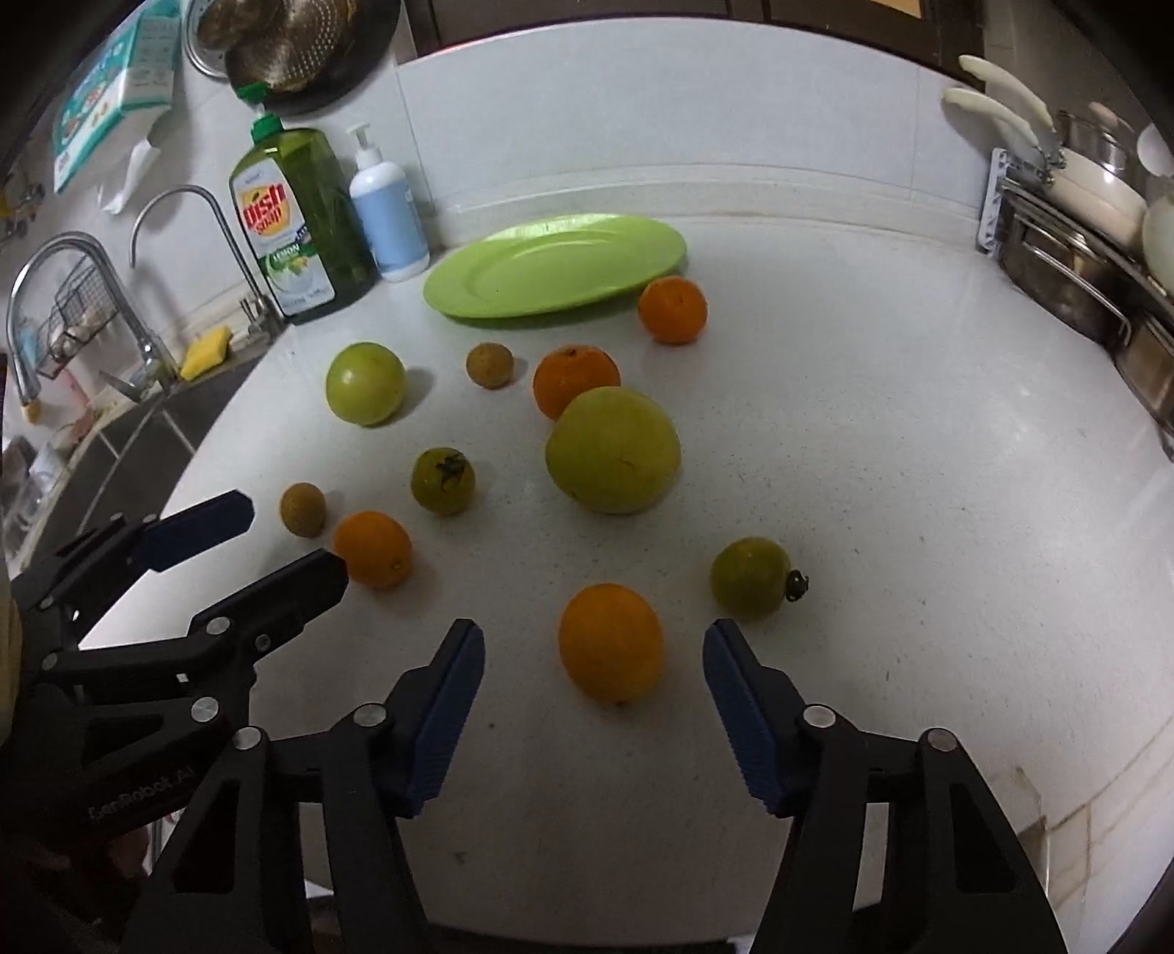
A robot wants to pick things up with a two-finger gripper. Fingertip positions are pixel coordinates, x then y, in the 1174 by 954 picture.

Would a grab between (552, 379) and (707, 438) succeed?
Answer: No

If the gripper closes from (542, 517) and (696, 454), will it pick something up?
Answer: Yes

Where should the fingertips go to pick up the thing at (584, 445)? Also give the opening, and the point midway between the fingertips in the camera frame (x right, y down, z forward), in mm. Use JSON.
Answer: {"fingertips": [[524, 486], [704, 462]], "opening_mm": 73, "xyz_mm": [8, -12, 180]}

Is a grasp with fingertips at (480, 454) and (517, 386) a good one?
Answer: No

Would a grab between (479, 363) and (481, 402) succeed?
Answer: Yes

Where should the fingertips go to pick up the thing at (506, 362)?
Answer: [[459, 391], [529, 363]]

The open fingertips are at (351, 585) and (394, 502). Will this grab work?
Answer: No

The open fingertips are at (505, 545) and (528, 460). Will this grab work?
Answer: No

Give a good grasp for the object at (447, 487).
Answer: [[401, 524], [497, 467]]

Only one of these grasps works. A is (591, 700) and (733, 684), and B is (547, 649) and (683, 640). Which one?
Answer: B

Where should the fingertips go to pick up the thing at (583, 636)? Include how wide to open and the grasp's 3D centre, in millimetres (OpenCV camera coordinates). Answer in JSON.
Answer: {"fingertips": [[536, 676], [693, 635]], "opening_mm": 53, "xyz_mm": [7, 50, 143]}

